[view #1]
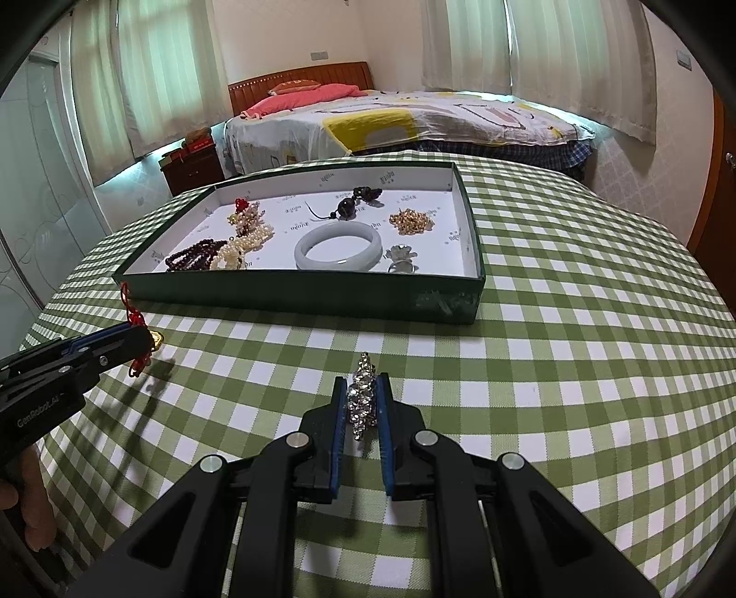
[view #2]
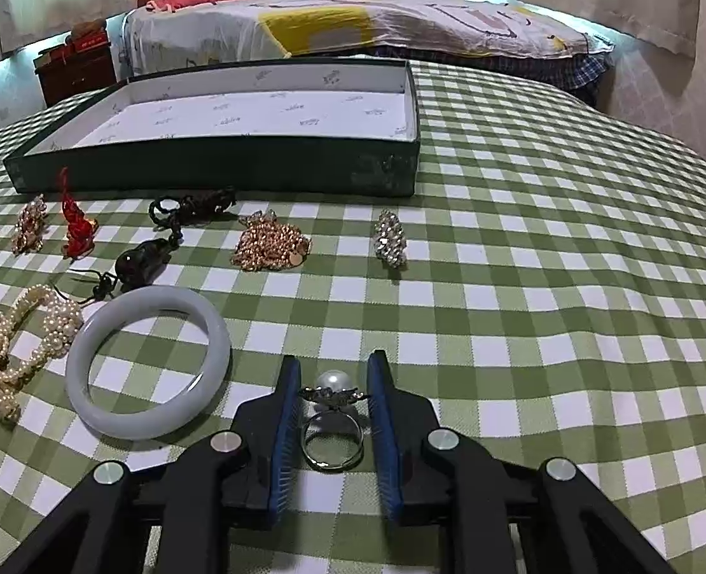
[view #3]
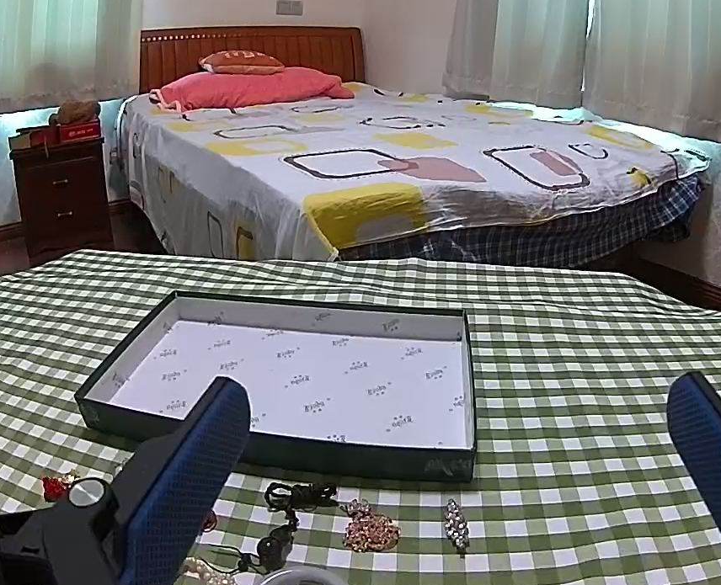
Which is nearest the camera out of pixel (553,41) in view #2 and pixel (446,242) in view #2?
pixel (446,242) in view #2

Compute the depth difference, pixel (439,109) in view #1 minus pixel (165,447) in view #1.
about 529 millimeters

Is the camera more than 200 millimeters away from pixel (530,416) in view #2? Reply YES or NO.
NO

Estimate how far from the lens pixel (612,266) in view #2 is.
about 177 millimeters

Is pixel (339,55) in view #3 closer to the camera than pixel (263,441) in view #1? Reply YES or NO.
NO

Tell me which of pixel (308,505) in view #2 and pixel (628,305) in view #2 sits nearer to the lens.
pixel (308,505) in view #2

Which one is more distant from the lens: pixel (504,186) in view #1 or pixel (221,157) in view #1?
pixel (221,157) in view #1

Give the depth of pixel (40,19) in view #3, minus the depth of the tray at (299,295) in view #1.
1747 millimeters

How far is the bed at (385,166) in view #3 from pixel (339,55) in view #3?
about 2277 millimeters

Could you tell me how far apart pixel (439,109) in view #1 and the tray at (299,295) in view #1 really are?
about 820 millimeters

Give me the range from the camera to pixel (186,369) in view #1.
about 159 millimeters

